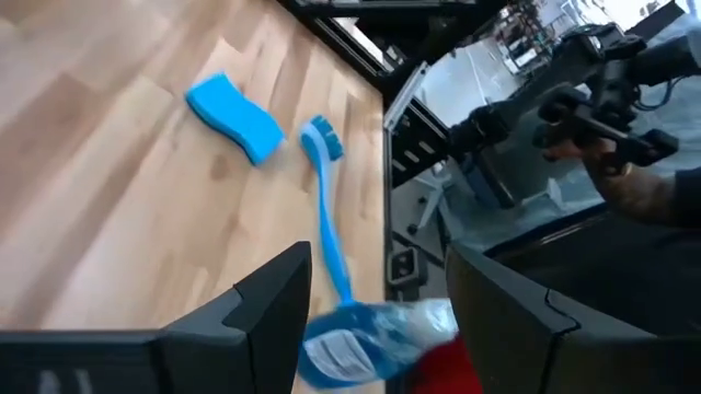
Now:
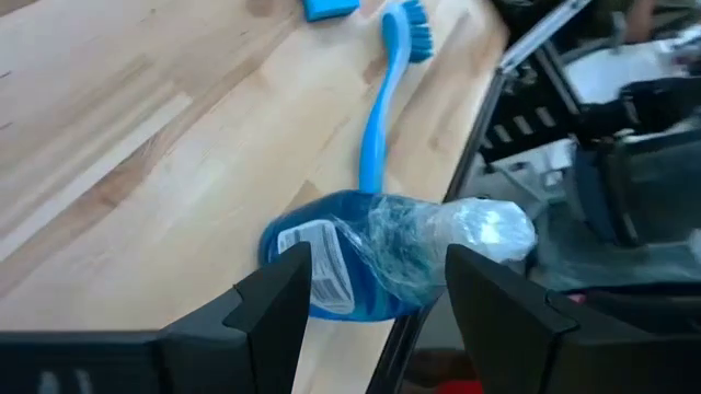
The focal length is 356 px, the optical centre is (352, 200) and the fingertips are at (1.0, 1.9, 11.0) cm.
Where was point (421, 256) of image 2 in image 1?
[412, 339]
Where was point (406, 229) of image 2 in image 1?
[400, 327]
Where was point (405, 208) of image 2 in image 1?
[394, 314]
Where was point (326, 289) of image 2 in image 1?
[353, 368]
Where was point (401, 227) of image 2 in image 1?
[396, 327]
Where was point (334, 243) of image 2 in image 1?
[354, 342]
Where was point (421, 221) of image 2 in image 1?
[406, 321]
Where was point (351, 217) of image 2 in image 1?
[362, 325]
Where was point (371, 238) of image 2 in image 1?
[379, 335]
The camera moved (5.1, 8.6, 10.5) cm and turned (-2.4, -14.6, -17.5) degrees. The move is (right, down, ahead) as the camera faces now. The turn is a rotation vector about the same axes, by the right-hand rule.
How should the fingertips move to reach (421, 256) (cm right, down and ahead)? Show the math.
Same point in image 1: (412, 339)
Lens distortion: small
Corrected for the turn = (412, 339) rotated by (2.4, 14.6, 17.5) degrees = (462, 356)
Disparity in y = 356 - 256 = 100 px
Pixels from centre = 356 - 200 = 156 px
Depth = (focal length * move down - pixels from centre * move ahead) / disparity = (356 * 8.6 - 156 * 10.5) / 100 = (3061.6 - 1638) / 100 = 1423.6 / 100 = 14.2 cm
Right of the camera = (x - centre x) * depth / focal length = (421 - 352) * 14.2 / 356 = 2.8 cm
Down from the camera = (y - centre y) * depth / focal length = (256 - 200) * 14.2 / 356 = 2.2 cm
Offset = (right, down, depth) - fingertips = (2.8, 2.2, 14.2) - (1.0, 1.9, 11.0) = (1.8, 0.3, 3.2) cm
Between the fingers? no
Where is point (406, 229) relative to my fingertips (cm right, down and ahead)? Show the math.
Same point in image 1: (400, 327)
Lens distortion: small
Corrected for the turn = (400, 327) rotated by (2.4, 14.6, 17.5) degrees = (454, 340)
Disparity in y = 340 - 229 = 111 px
Pixels from centre = 340 - 200 = 140 px
Depth = (focal length * move down - pixels from centre * move ahead) / disparity = (356 * 8.6 - 140 * 10.5) / 111 = (3061.6 - 1470) / 111 = 1591.6 / 111 = 14.3 cm
Right of the camera = (x - centre x) * depth / focal length = (406 - 352) * 14.3 / 356 = 2.2 cm
Down from the camera = (y - centre y) * depth / focal length = (229 - 200) * 14.3 / 356 = 1.2 cm
Offset = (right, down, depth) - fingertips = (2.2, 1.2, 14.3) - (1.0, 1.9, 11.0) = (1.2, -0.7, 3.3) cm
Between the fingers? no
